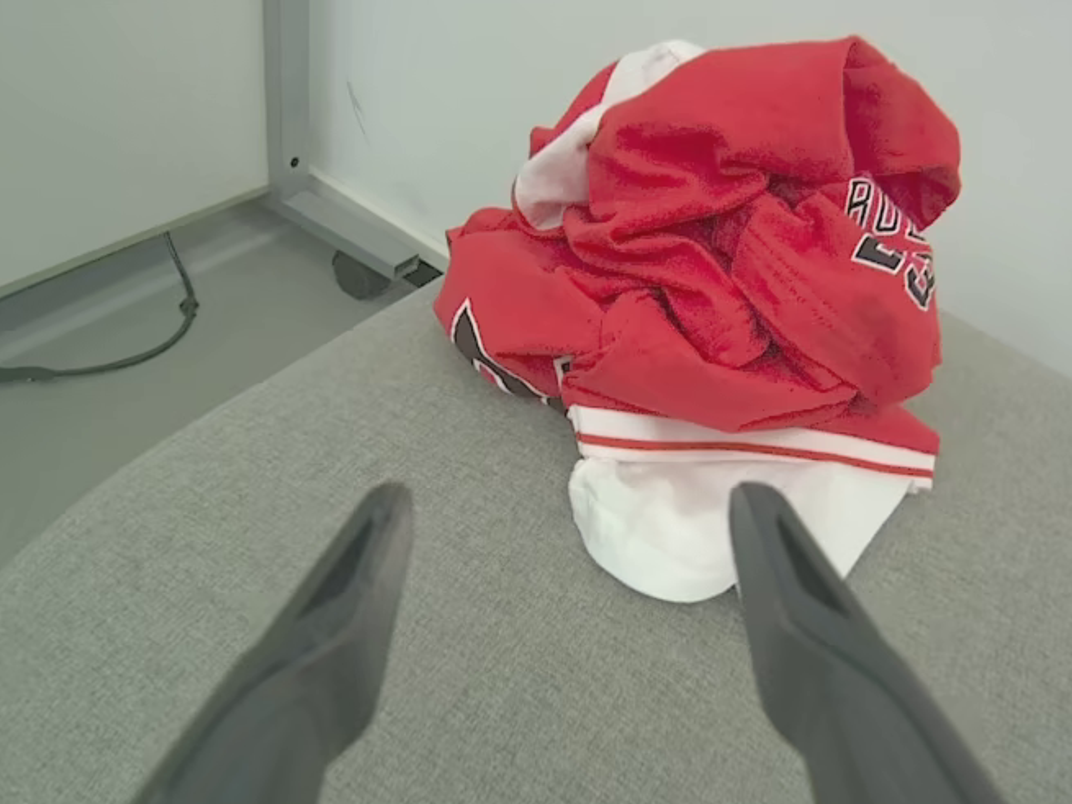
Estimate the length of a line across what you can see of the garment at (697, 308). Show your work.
True size ≈ 18.8 cm
Edges: (697, 48), (697, 598)
Size in pixels = 598 - 48 = 550 px
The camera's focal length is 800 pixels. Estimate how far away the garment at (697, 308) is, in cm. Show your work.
Distance from the camera = focal length × true size / size in pixels = 800 × 18.8 / 550 = 27.3 cm
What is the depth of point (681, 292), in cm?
28.2
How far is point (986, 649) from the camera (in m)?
0.272
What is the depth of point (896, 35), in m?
0.543
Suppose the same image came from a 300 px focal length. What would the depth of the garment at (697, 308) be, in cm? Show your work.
Distance from the camera = focal length × true size / size in pixels = 300 × 18.8 / 550 = 10.3 cm
